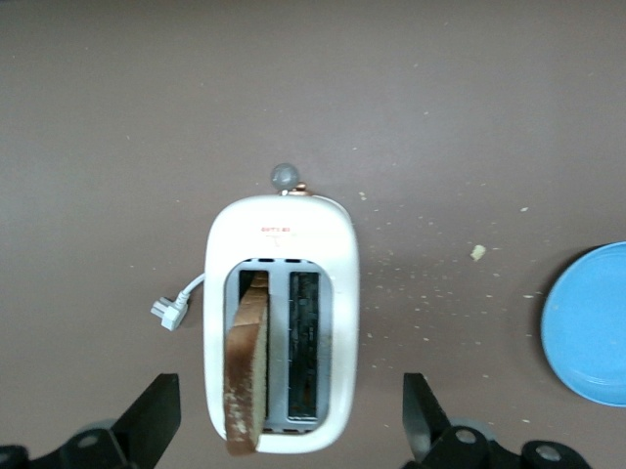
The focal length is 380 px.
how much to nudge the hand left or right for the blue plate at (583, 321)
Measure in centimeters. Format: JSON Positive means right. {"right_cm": 33.3}
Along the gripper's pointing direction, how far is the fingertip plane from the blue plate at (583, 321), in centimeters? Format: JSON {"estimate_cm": 28.6}
